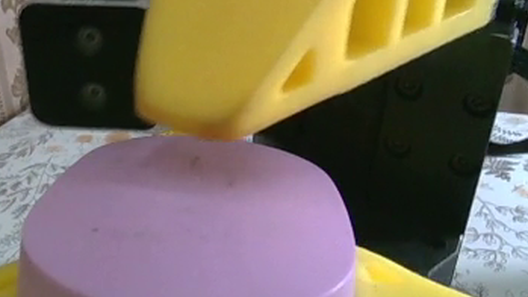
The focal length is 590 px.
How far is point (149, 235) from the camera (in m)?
0.06
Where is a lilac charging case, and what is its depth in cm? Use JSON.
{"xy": [185, 293], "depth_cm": 5.5}
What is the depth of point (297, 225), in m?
0.07
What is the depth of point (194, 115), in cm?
6.9
